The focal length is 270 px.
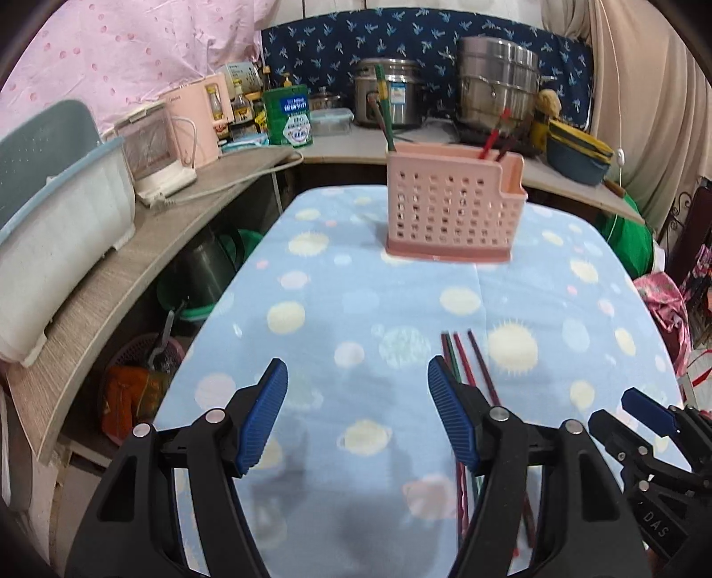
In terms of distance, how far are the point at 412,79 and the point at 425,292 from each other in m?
0.786

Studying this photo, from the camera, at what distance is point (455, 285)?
0.332m

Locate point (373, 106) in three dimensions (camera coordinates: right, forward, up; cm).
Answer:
(5.6, 75.3, 59.6)

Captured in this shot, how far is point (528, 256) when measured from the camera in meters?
0.366

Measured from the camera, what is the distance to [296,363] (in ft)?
0.874

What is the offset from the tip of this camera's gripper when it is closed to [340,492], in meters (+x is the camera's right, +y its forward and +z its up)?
(-0.013, 0.044, -0.129)

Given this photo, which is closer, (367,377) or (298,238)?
(367,377)

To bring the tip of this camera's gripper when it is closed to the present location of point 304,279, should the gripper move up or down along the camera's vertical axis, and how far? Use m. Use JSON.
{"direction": "up", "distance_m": 0.047}

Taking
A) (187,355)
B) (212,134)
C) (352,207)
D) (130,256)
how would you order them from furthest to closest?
1. (212,134)
2. (352,207)
3. (130,256)
4. (187,355)

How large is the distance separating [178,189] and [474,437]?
2.109ft

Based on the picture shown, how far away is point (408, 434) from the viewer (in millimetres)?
209

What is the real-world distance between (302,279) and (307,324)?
77 millimetres

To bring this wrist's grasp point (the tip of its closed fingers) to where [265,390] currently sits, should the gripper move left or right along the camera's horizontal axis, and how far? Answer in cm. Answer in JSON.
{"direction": "left", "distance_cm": 3.3}

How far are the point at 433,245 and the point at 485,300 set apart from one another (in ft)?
0.343

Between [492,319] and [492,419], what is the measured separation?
24.6 cm

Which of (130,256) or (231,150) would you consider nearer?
(130,256)

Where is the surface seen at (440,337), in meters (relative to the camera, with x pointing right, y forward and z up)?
(0.090, 0.279, -0.052)

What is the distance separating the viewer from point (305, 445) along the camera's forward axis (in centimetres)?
20.6

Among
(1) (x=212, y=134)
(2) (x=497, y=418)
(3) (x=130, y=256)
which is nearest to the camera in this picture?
(2) (x=497, y=418)

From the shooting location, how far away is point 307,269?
371 millimetres

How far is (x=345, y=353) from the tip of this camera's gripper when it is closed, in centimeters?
14.7

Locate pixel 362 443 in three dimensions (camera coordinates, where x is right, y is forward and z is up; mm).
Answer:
(6, 206, -131)

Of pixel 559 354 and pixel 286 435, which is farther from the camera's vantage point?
pixel 559 354

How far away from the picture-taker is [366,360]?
267mm

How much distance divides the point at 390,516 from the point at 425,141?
84.3cm

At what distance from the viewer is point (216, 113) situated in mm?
558

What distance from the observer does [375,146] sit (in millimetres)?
666
